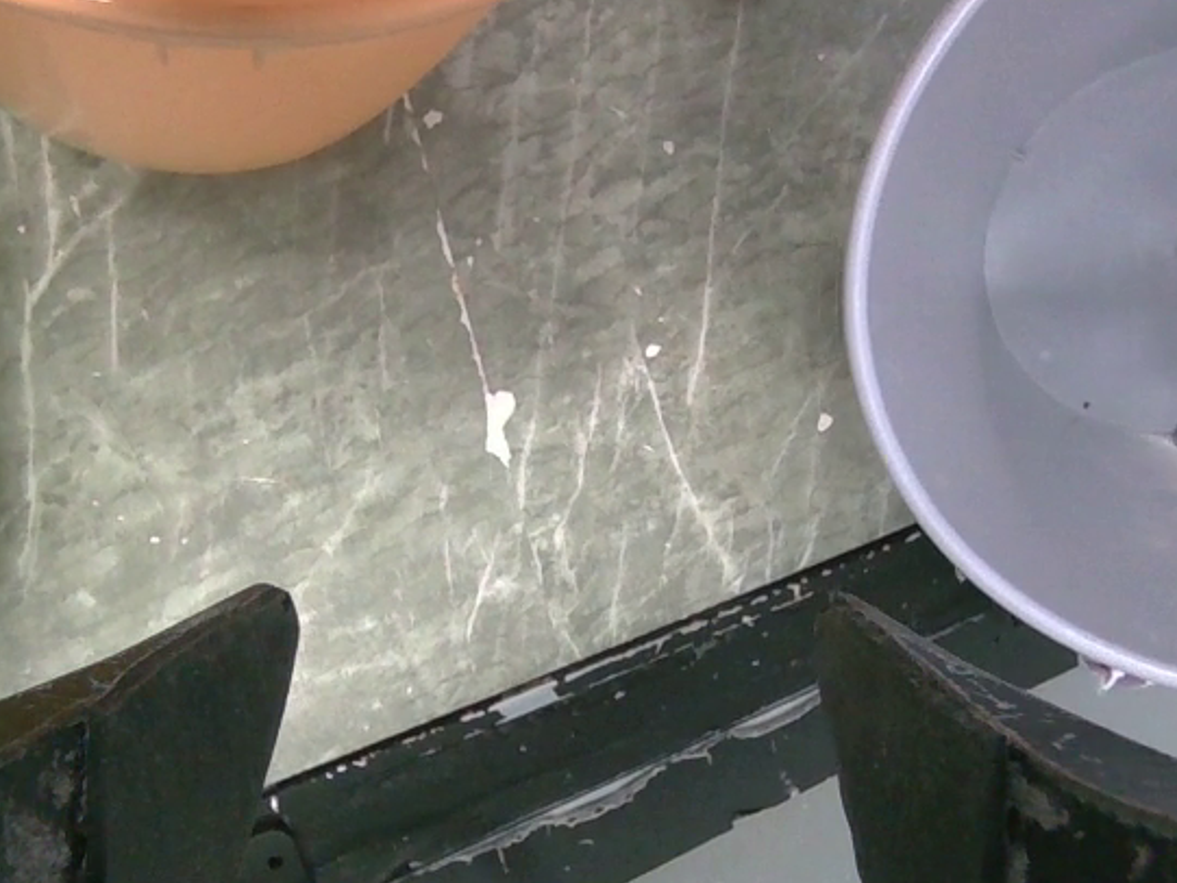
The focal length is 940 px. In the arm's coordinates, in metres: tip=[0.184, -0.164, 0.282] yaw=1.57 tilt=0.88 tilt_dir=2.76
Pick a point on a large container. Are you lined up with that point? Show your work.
Large container: pixel (1095, 386)
Spot straight below the gripper: (314, 480)
Error right in the picture ≈ 0.257 m
Error up in the picture ≈ 0.040 m
Picture right, in the arm's axes = (cos(yaw), sin(yaw)) = (cos(1.57), sin(1.57)) = (0.001, 1.000)
Picture up, in the arm's axes = (-sin(yaw), cos(yaw)) = (-1.000, 0.001)
Move = error right · picture right + error up · picture up = 0.257 · (0.001, 1.000) + 0.040 · (-1.000, 0.001) = (-0.040, 0.257) m
Target = tip + move = (0.184, -0.164) + (-0.040, 0.257) = (0.144, 0.093) m
Length of the move = √((-0.040)² + 0.257²) = 0.260 m
Lined up (within 0.02 m)? 0.260 ≥ 0.02, so no
